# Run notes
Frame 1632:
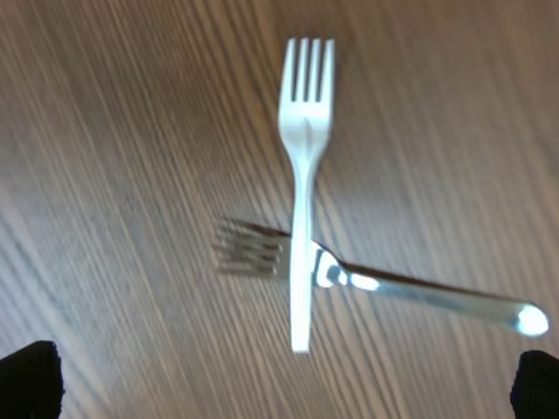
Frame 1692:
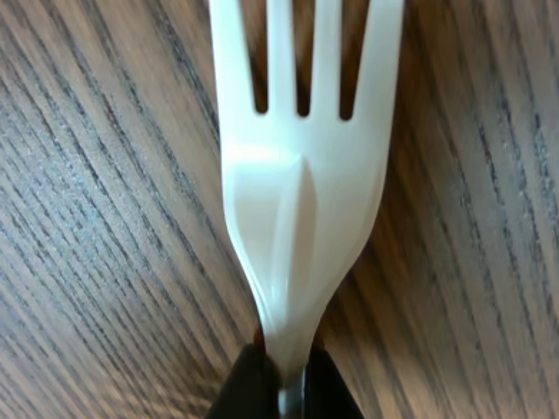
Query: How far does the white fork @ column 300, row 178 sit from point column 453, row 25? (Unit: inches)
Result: Around 1.3 inches
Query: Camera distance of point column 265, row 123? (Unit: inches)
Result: Around 2.8 inches
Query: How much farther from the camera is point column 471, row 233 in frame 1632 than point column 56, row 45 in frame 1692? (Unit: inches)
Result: 7.2 inches
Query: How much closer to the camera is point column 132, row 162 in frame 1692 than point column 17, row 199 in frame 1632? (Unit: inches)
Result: 6.6 inches
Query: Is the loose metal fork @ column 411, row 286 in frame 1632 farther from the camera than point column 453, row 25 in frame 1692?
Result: Yes
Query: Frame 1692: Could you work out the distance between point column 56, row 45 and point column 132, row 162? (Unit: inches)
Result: Around 0.8 inches
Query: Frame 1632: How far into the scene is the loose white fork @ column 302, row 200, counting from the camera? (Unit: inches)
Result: Around 9.8 inches
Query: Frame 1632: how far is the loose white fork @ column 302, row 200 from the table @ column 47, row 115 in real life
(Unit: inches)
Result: Around 5.4 inches
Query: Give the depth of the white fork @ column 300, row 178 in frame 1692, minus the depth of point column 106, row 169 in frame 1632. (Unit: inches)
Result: -6.7 inches
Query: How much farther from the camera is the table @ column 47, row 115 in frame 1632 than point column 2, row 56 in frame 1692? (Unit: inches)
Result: 6.5 inches
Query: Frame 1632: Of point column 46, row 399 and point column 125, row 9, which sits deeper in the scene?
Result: Point column 125, row 9
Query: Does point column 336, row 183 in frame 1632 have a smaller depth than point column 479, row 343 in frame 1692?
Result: No
